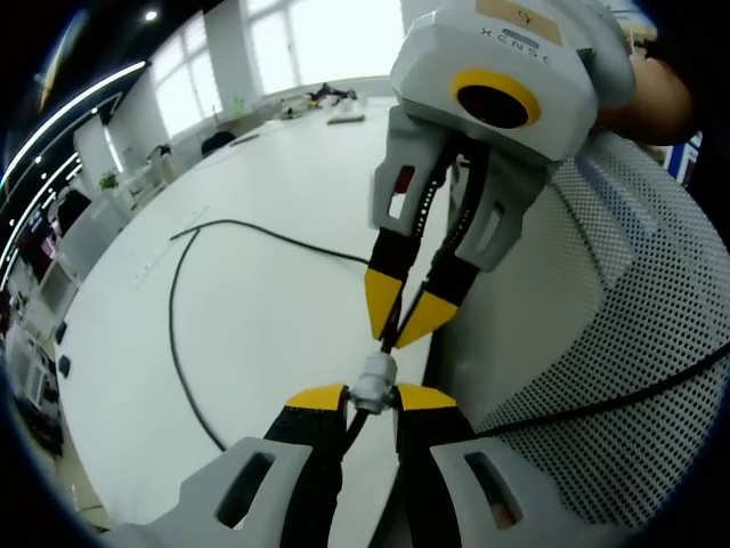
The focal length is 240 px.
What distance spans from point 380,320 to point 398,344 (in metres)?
0.018

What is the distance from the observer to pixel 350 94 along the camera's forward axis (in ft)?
4.114

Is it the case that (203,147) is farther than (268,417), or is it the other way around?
(203,147)

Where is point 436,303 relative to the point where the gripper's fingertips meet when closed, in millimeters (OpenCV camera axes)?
(31, -45, 4)

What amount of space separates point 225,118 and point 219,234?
280.9 centimetres

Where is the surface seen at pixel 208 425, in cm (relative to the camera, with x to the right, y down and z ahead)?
(-17.5, 16.1, 18.1)

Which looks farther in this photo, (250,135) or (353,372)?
(250,135)

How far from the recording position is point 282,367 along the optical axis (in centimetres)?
22.8

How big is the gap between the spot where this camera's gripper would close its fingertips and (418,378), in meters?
0.106

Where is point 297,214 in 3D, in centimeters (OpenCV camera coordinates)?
(-13.0, -11.3, 41.2)

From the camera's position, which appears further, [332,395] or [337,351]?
[337,351]

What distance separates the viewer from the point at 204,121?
2126 mm

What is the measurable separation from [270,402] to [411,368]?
14.3 cm

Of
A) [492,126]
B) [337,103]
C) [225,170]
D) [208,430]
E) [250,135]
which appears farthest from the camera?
[337,103]

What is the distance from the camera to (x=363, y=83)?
1700 mm

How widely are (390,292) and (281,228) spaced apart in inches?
12.57

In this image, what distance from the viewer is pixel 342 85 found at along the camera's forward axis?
1732mm

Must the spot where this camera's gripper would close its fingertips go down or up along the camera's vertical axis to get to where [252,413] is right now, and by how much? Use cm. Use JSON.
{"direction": "down", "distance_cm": 7.9}

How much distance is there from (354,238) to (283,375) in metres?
0.212

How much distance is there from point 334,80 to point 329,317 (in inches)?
94.38

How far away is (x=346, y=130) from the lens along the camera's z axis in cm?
78.1

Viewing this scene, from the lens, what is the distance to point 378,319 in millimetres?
135

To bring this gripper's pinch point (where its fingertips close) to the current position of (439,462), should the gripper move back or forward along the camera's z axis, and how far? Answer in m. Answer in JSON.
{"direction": "back", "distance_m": 0.068}

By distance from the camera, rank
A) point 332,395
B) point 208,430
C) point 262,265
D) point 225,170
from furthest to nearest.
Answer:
point 225,170 → point 262,265 → point 208,430 → point 332,395

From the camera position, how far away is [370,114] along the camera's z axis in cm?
96.8

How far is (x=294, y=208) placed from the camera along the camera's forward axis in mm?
426

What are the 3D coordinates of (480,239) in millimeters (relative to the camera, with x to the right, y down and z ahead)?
(53, -18, 106)
